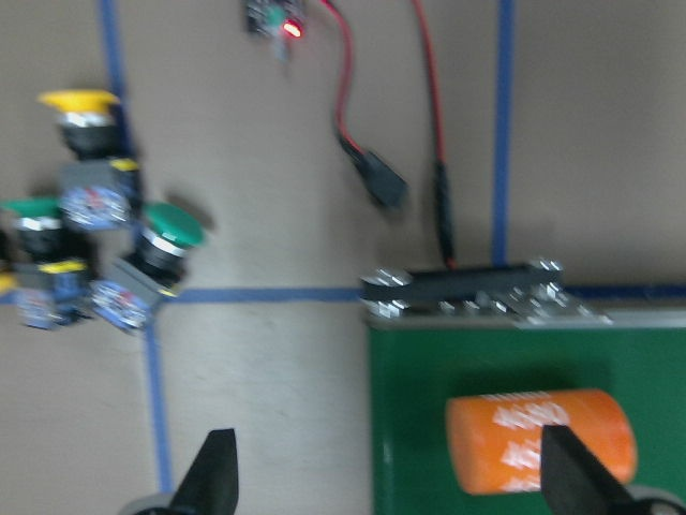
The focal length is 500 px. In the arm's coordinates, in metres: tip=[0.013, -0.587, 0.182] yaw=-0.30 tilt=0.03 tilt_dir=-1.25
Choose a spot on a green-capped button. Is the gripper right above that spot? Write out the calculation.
Green-capped button: at (173, 224)
Spot straight below the gripper: (361, 305)
Error right in the picture ≈ -0.119 m
Error up in the picture ≈ 0.060 m
Picture right, in the arm's axes = (cos(yaw), sin(yaw)) = (cos(-0.30), sin(-0.30)) = (0.955, -0.296)
Picture up, in the arm's axes = (-sin(yaw), cos(yaw)) = (0.296, 0.955)
Move = error right × picture right + error up × picture up = -0.119 × (0.955, -0.296) + 0.060 × (0.296, 0.955) = (-0.096, 0.093) m
Target = tip + move = (0.013, -0.587) + (-0.096, 0.093) = (-0.083, -0.494) m
Length of the move = √((-0.096)² + 0.093²) = 0.134 m
Lined up (within 0.02 m)? 0.134 ≥ 0.02, so no
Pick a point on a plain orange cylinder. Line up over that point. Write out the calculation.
Plain orange cylinder: at (494, 429)
Spot straight below the gripper: (361, 305)
Error right in the picture ≈ 0.072 m
Error up in the picture ≈ -0.057 m
Picture right, in the arm's axes = (cos(yaw), sin(yaw)) = (cos(-0.30), sin(-0.30)) = (0.955, -0.296)
Picture up, in the arm's axes = (-sin(yaw), cos(yaw)) = (0.296, 0.955)
Move = error right × picture right + error up × picture up = 0.072 × (0.955, -0.296) + (-0.057) × (0.296, 0.955) = (0.052, -0.076) m
Target = tip + move = (0.013, -0.587) + (0.052, -0.076) = (0.065, -0.663) m
Length of the move = √(0.052² + (-0.076)²) = 0.092 m
Lined up already (within 0.02 m)? 0.092 ≥ 0.02, so no
